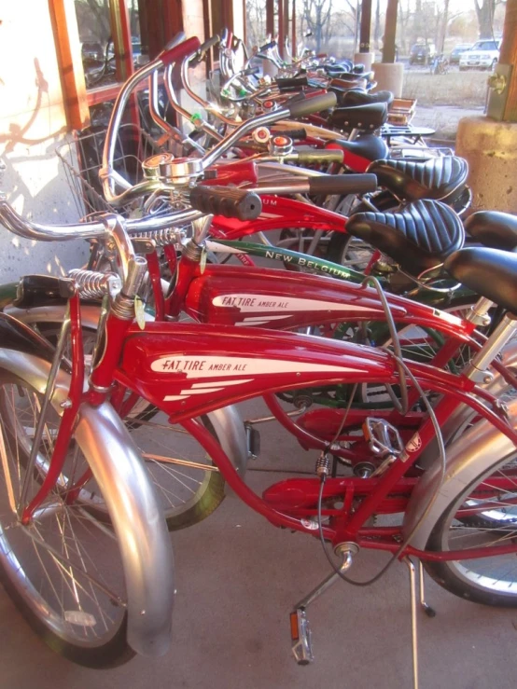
[request] Can you see whether the black leather saddle seen at [412, 234] or the black handlebar grip seen at [226, 201] is farther from the camera?
[reply] the black leather saddle
[request] What's the span of the fork spring seen at [164, 236] along its longest direction? Use feet.
[reply] 0.4 feet
[request] How long is the black handlebar grip seen at [226, 201] please? Use feet.
[reply] 0.3 feet
[request] 0.28 feet wide hole, the black handlebar grip seen at [226, 201] pass or not
[reply] yes
[request] What's the as-the-crow-flies distance from the black leather saddle seen at [412, 234] to the fork spring seen at [164, 236]? Use feet.
[reply] 1.9 feet
